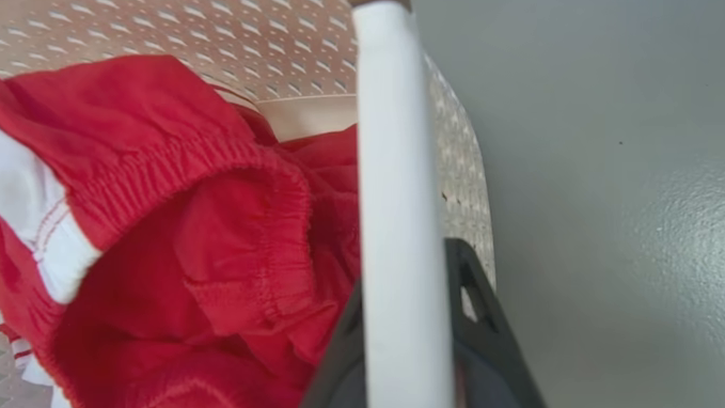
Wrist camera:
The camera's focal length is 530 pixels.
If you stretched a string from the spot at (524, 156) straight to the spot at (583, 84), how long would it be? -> The 3D distance between the spot at (524, 156) and the spot at (583, 84) comes to 4.2 centimeters.
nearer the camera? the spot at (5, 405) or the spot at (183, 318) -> Comparing the spot at (5, 405) and the spot at (183, 318), the smaller distance from the camera belongs to the spot at (183, 318).
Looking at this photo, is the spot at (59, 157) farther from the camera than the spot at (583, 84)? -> No
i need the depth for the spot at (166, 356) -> Measured from the camera, the spot at (166, 356) is 16.8 centimeters away.
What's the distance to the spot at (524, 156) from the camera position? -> Looking through the camera, the spot at (524, 156) is about 24.1 centimeters away.
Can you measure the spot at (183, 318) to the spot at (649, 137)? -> Straight-line distance, the spot at (183, 318) to the spot at (649, 137): 20.0 centimeters.
